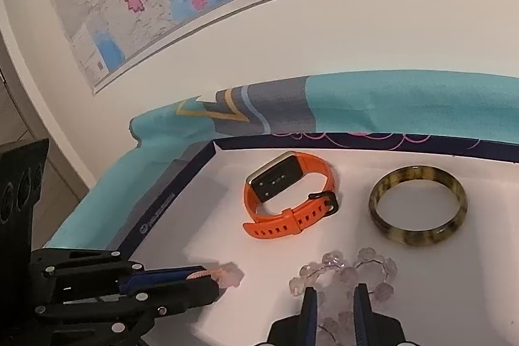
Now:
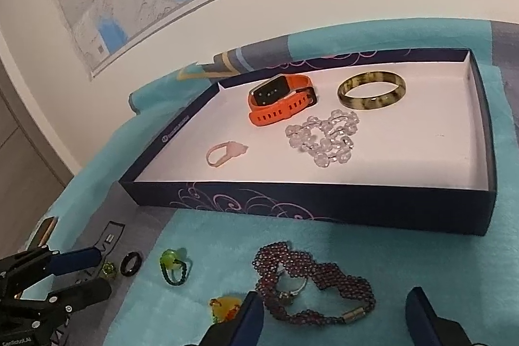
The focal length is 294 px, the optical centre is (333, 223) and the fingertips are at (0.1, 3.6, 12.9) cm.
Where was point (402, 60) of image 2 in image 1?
[465, 153]
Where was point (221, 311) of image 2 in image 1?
out of view
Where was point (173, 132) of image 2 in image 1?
[154, 218]
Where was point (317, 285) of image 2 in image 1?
out of view
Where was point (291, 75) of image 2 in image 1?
[306, 154]
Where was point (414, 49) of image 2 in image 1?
[484, 141]
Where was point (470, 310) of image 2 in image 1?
out of view
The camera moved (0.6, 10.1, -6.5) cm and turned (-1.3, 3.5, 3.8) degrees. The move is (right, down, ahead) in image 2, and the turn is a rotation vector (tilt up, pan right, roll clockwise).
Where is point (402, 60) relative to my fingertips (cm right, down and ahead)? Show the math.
Same point in image 1: (465, 153)
Lens distortion: too large to triangulate
Depth ≈ 24.2 cm
Right of the camera ≈ 6.5 cm
Down from the camera ≈ -15.5 cm
From the fingertips = (right, down, depth) - fingertips = (6.5, -15.5, 24.2) - (0.1, 3.6, 12.9) = (6.4, -19.1, 11.3) cm
If I closed now, would that point be between the fingertips? no
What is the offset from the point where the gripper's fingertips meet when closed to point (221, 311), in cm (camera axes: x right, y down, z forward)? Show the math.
Same point in image 1: out of view, so can't triangulate
Depth ≈ 13.6 cm
Right of the camera ≈ -5.7 cm
Down from the camera ≈ 4.4 cm
From the fingertips = (right, down, depth) - fingertips = (-5.7, 4.4, 13.6) - (0.1, 3.6, 12.9) = (-5.8, 0.8, 0.7) cm
If I closed now, would that point be between the fingertips? no
